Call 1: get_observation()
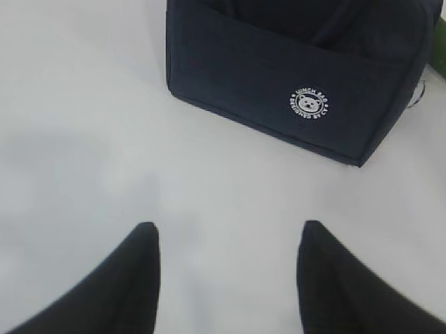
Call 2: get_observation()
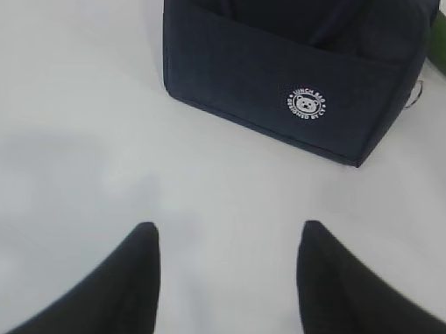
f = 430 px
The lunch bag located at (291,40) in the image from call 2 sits 338 millimeters from the camera.
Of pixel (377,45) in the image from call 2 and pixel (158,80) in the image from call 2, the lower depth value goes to pixel (377,45) in the image from call 2.
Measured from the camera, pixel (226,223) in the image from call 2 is 381 millimeters away.
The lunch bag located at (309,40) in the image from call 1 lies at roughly 336 millimeters from the camera.
